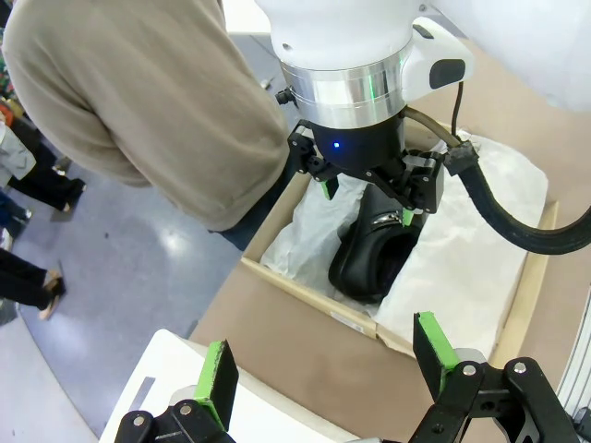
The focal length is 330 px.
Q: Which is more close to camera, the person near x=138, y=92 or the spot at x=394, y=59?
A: The spot at x=394, y=59
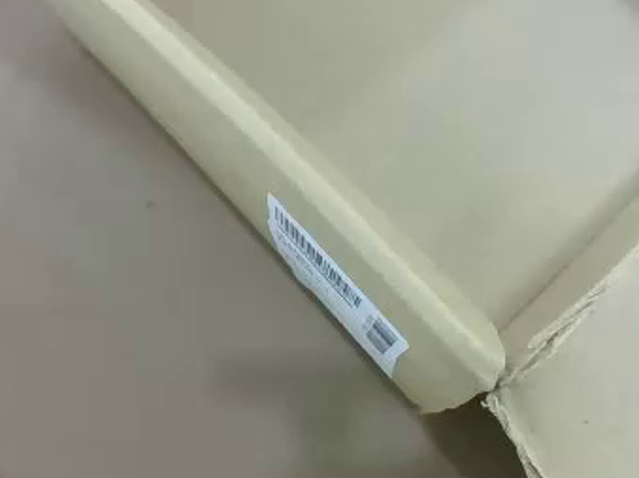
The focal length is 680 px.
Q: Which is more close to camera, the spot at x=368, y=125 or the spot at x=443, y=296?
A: The spot at x=443, y=296
